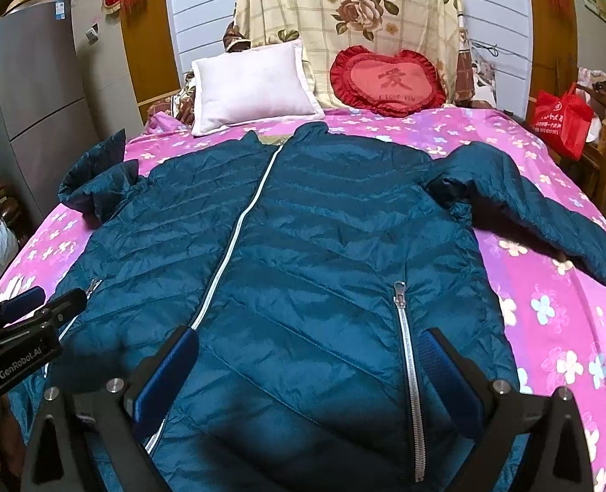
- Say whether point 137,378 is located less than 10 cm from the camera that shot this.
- Yes
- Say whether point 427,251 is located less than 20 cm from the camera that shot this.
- No
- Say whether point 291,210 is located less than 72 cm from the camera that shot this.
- Yes
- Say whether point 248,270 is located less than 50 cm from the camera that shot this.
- Yes
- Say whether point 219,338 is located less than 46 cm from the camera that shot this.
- Yes
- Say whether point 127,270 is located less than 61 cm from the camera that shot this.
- Yes
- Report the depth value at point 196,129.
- 72.8 cm
